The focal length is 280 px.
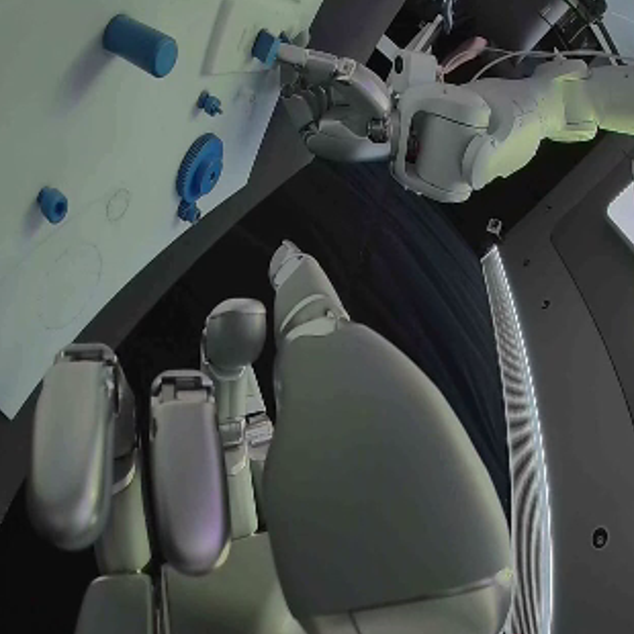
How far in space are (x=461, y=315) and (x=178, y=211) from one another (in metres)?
1.930

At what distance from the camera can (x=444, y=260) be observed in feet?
6.697

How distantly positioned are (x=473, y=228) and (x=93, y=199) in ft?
11.321

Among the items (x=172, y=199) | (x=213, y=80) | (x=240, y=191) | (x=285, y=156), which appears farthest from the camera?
(x=285, y=156)

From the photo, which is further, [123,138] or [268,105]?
[268,105]

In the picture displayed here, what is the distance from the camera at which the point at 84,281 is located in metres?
0.176

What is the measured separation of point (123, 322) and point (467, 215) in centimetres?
333.3

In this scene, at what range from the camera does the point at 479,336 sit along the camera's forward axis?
1945 mm

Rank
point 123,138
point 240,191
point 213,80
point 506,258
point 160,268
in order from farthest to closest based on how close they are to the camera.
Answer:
1. point 506,258
2. point 240,191
3. point 160,268
4. point 213,80
5. point 123,138

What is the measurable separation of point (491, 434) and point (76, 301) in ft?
6.356

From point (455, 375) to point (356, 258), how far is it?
0.765m

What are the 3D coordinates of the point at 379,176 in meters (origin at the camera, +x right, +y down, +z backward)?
(0.438, -0.795, -1.853)

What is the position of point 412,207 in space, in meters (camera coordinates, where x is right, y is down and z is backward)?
(0.731, -0.688, -2.030)

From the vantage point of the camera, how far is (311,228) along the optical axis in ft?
3.569

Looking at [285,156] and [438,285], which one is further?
[438,285]

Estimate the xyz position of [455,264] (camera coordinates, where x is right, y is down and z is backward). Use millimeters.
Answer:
(1164, -378, -2183)

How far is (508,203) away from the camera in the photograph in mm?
2743

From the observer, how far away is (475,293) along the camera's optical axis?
231.6 centimetres

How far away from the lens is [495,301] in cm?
254.4

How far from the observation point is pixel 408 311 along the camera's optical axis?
1322 millimetres

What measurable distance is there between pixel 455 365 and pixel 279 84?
1.479 metres

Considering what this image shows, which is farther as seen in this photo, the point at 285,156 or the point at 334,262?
the point at 334,262

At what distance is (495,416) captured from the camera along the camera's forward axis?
1624mm
